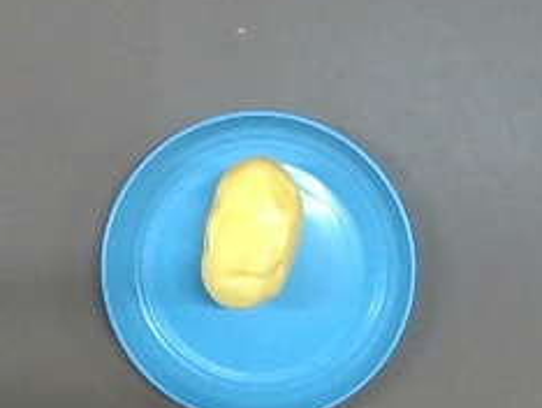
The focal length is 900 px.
Prompt: If the plate at [281, 362] were used as a stand-in for the size of the yellow potato, would that underestimate or overestimate the size of the yellow potato?
Response: overestimate

Prompt: Suppose the plate at [281, 362] and the yellow potato traded containers that were each made to measure. Which would end up with spare room, the plate at [281, 362] or the yellow potato?
Response: the yellow potato

